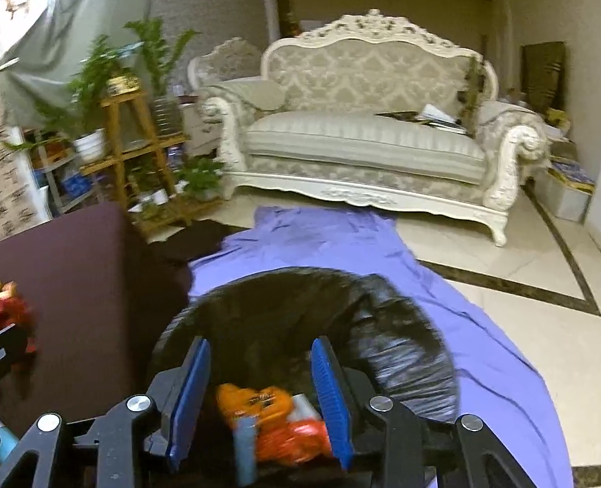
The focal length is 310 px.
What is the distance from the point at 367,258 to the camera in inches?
50.94

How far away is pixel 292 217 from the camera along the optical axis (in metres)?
1.60

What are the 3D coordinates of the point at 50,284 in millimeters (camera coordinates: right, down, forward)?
(-241, 34, 227)

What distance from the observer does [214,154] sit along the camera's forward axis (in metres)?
2.68

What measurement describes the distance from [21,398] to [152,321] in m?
0.15

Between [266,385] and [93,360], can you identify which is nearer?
[93,360]

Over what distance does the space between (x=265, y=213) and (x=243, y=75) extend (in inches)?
93.49

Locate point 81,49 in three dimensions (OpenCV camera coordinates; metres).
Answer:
(-1.017, -1.003, 1.008)

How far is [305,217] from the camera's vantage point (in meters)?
1.60

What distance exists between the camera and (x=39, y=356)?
0.509 ft

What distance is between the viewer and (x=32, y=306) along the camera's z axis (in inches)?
7.81

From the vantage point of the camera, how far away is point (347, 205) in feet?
5.53

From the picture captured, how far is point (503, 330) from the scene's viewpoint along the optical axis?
0.93m

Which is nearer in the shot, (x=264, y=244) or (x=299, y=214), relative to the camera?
(x=264, y=244)

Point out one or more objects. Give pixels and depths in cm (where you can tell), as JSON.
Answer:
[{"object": "black-lined trash bin", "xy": [301, 306], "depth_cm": 35.2}, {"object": "floor", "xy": [537, 266]}]

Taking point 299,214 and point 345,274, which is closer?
point 345,274

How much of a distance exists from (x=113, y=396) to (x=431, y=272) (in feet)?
4.09

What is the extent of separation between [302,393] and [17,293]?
0.36m
